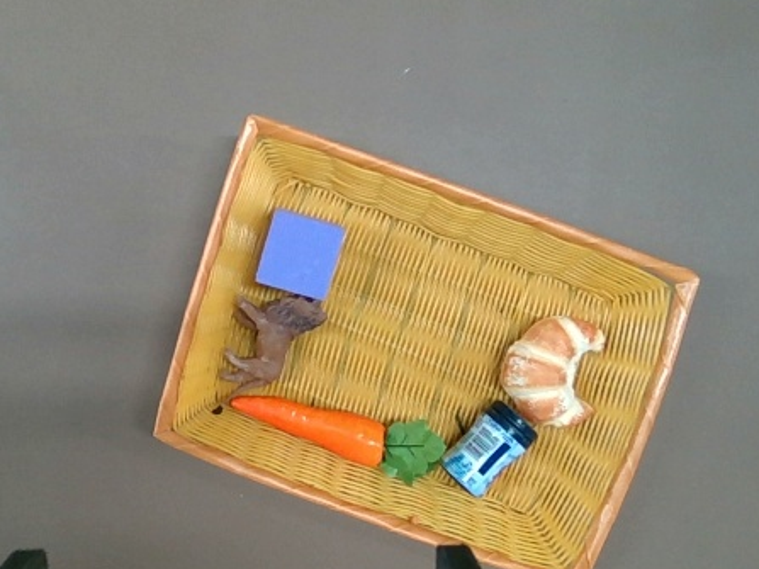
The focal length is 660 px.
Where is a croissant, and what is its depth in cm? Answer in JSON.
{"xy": [544, 357], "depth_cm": 54.6}
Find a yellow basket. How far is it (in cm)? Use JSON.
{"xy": [449, 270], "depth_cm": 58.2}
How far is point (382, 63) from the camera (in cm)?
57.4
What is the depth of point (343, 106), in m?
0.579
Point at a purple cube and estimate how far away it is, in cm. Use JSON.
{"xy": [303, 247], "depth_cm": 52.4}
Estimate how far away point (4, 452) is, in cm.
62.2
